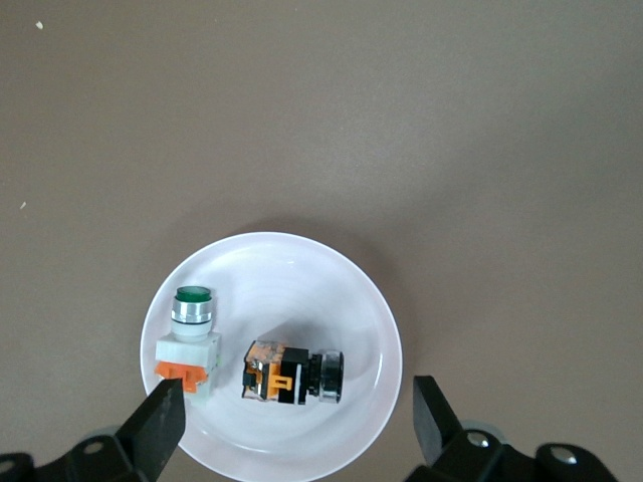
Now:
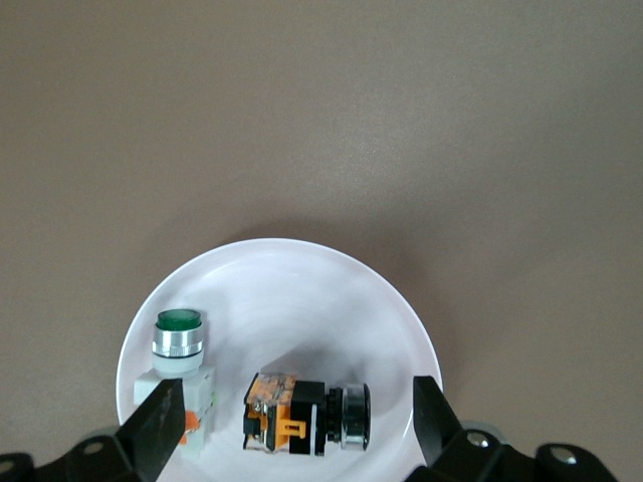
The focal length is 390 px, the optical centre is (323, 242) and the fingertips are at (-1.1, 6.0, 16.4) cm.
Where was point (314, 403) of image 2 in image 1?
[299, 363]
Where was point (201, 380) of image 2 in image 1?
[209, 343]
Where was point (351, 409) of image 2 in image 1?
[328, 370]
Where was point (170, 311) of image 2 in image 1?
[186, 287]
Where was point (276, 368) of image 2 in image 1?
[270, 337]
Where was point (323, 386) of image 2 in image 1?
[307, 352]
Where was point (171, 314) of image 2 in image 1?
[187, 289]
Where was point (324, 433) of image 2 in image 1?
[305, 387]
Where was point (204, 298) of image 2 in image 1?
[214, 278]
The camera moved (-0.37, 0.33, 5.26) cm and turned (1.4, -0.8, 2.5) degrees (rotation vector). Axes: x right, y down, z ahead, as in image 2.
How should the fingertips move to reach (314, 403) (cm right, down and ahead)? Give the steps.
Same point in image 1: (299, 363)
Lens distortion: small
With the camera's turn undone = (299, 363) rotated by (-1.4, 0.8, -2.5) degrees = (310, 374)
Parallax in y = 374 - 403 = -29 px
Pixels from centre = 374 - 242 = 132 px
Depth = (focal length * move down - pixels from centre * move ahead) / parallax = (390 * 0.33 - 132 * 5.26) / (-29) = (128.7 - 694.32) / (-29) = -565.62 / (-29) = 19.5 cm
Right of the camera = (x - centre x) * depth / focal length = (314 - 323) * 19.5 / 390 = -0.5 cm
Down from the camera = (y - centre y) * depth / focal length = (403 - 242) * 19.5 / 390 = 8.1 cm
Offset = (right, down, depth) - fingertips = (-0.5, 8.1, 19.5) - (-1.1, 6.0, 16.4) = (0.6, 2.1, 3.1) cm
Would the fingertips close on that exact spot? no
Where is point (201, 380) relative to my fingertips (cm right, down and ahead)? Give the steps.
Same point in image 1: (209, 343)
Lens distortion: small
With the camera's turn undone = (209, 343) rotated by (-1.4, 0.8, -2.5) degrees = (219, 358)
Parallax in y = 358 - 380 = -22 px
Pixels from centre = 358 - 242 = 116 px
Depth = (focal length * move down - pixels from centre * move ahead) / parallax = (390 * 0.33 - 116 * 5.26) / (-22) = (128.7 - 610.16) / (-22) = -481.46 / (-22) = 21.9 cm
Right of the camera = (x - centre x) * depth / focal length = (201 - 323) * 21.9 / 390 = -6.9 cm
Down from the camera = (y - centre y) * depth / focal length = (380 - 242) * 21.9 / 390 = 7.7 cm
Offset = (right, down, depth) - fingertips = (-6.9, 7.7, 21.9) - (-1.1, 6.0, 16.4) = (-5.8, 1.7, 5.5) cm
Would the fingertips close on that exact spot? no
